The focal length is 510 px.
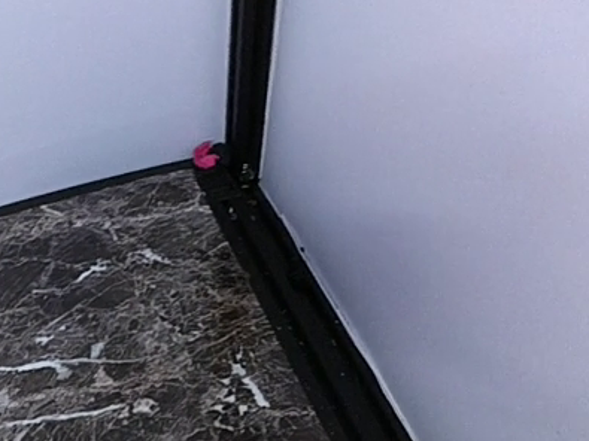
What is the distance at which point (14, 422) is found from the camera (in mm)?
278

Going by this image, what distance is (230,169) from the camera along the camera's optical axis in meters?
0.50

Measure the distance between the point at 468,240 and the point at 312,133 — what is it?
177 mm

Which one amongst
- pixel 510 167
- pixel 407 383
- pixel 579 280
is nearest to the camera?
pixel 579 280

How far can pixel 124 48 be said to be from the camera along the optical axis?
398mm

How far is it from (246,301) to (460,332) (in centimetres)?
15.8

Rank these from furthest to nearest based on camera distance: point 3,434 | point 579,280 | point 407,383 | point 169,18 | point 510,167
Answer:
point 169,18
point 407,383
point 3,434
point 510,167
point 579,280

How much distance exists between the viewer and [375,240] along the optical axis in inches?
14.25

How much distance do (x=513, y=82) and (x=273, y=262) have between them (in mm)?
253

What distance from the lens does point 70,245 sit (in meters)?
0.39

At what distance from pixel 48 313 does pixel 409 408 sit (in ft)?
0.91

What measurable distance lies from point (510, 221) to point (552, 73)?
0.08 meters

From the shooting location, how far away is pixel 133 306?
1.174 feet

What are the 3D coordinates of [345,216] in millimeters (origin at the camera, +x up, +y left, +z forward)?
(3, -39, 390)

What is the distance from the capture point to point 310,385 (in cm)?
33.9

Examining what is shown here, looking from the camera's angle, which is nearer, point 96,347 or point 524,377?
point 524,377

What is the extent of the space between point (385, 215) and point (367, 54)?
10.8cm

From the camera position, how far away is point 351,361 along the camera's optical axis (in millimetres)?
369

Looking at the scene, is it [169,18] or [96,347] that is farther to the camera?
[169,18]

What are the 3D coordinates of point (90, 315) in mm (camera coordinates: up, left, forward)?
(-68, 149, 347)

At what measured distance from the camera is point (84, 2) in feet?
1.16

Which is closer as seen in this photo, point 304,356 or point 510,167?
point 510,167

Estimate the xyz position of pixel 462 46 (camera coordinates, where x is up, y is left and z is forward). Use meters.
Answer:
(0.091, -0.089, 0.250)
